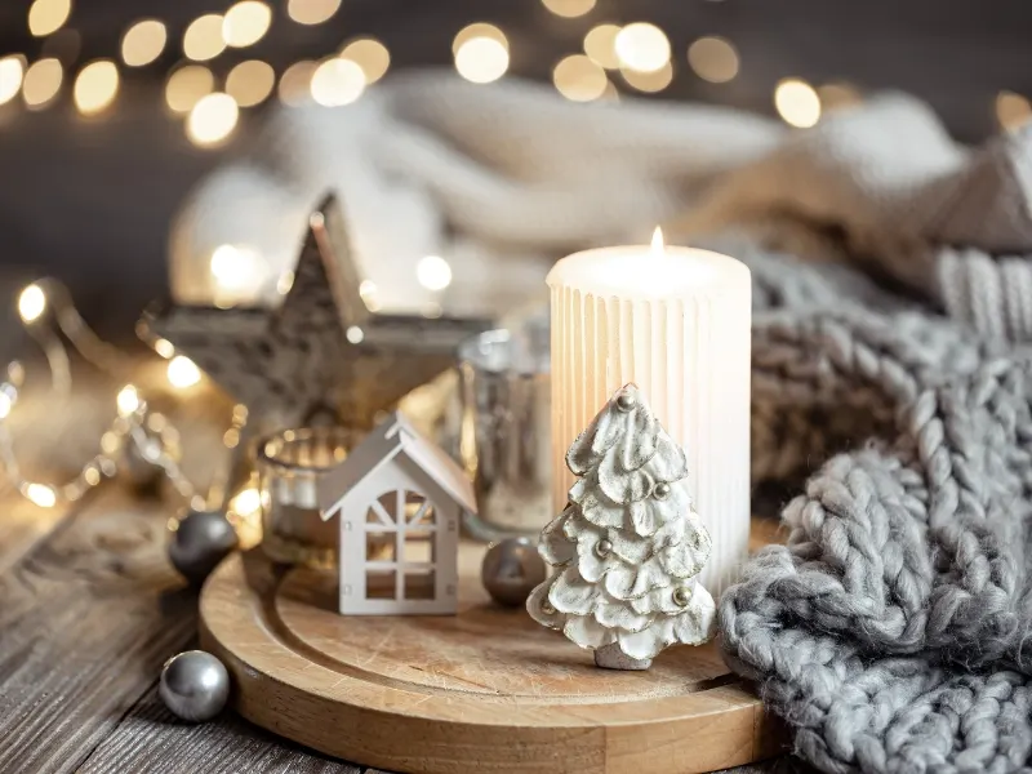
Prompt: In this image, is the white wooden house ornament at (397, 524) narrower than 6.9cm?
Response: Yes

Prompt: Estimate the cream colored candle at (668, 365)'s real width, not how big it looks in the image. Round it.
Response: Roughly 7cm

Prompt: the ceramic christmas tree figurine at (625, 545), width
Round it.
Response: Roughly 6cm

Prompt: Give me the direct distance from the ceramic christmas tree figurine at (625, 545) to the cream colored candle at (668, 365). Round it.
Response: Roughly 7cm

